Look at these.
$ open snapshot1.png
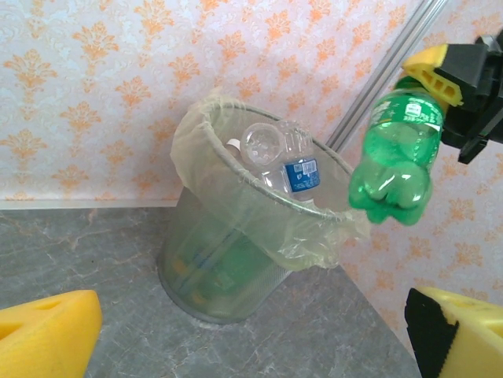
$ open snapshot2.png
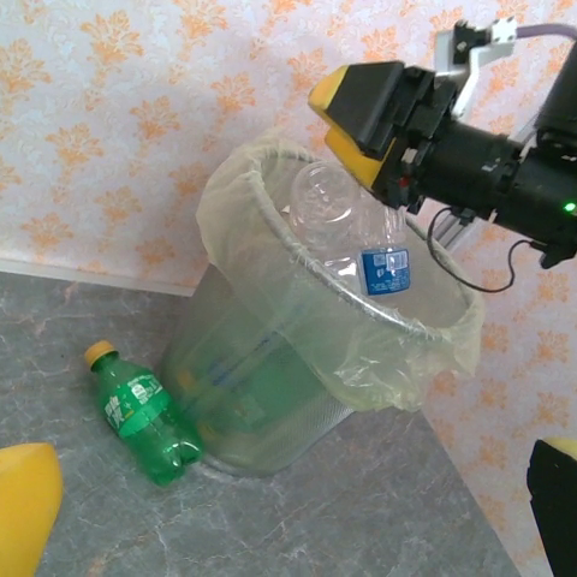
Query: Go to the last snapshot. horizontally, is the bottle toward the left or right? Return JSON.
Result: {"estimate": "left"}
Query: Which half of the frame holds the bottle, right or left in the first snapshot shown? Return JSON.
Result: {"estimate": "right"}
